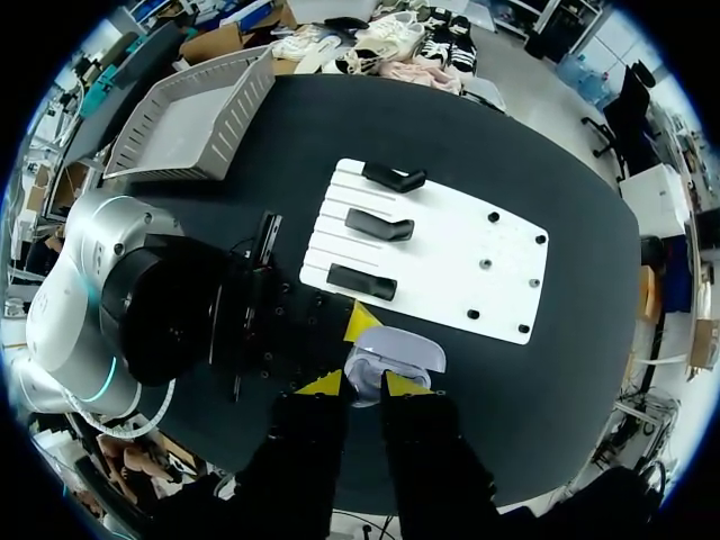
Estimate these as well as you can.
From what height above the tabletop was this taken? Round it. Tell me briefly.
The lens's height over the tabletop is 27 cm.
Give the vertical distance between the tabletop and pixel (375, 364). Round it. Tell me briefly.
Pixel (375, 364) is 15 cm above the tabletop.
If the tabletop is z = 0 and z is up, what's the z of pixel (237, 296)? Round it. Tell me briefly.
Pixel (237, 296) is 14 cm above the tabletop.
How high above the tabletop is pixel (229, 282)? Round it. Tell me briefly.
Relative to the tabletop, the height of pixel (229, 282) is 14 cm.
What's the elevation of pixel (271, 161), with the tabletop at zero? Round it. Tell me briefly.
Pixel (271, 161) is 0 cm above the tabletop.
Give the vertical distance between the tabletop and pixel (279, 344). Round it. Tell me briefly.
Relative to the tabletop, the height of pixel (279, 344) is 13 cm.
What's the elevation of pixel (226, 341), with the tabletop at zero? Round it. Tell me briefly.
Measured up from the tabletop, pixel (226, 341) is at 14 cm.
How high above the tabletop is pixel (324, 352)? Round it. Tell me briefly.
Measured up from the tabletop, pixel (324, 352) is at 13 cm.
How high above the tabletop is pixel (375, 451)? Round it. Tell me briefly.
Relative to the tabletop, the height of pixel (375, 451) is 0 cm.
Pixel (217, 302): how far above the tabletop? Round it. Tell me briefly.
Measured up from the tabletop, pixel (217, 302) is at 14 cm.
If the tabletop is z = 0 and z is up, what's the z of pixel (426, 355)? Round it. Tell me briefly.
Measured up from the tabletop, pixel (426, 355) is at 16 cm.
